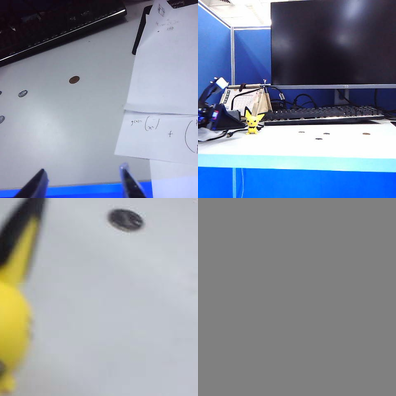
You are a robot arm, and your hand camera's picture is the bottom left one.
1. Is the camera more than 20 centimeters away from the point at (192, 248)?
Yes
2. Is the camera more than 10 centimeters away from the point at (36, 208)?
Yes
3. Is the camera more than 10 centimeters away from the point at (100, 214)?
Yes
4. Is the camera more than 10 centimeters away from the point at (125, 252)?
Yes
